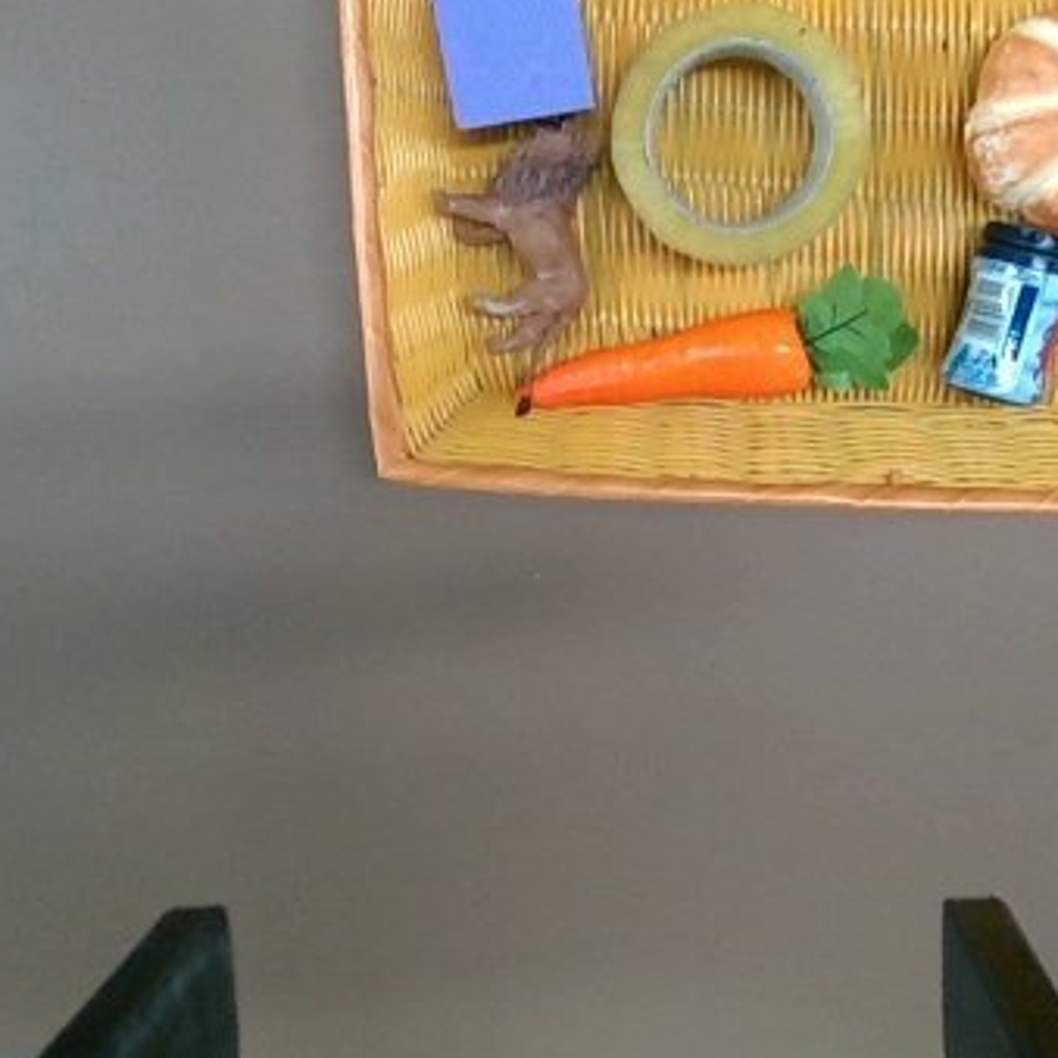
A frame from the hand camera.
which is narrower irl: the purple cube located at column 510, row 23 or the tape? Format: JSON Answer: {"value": "purple cube"}
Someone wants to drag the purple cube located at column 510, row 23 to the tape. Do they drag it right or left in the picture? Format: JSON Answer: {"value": "right"}
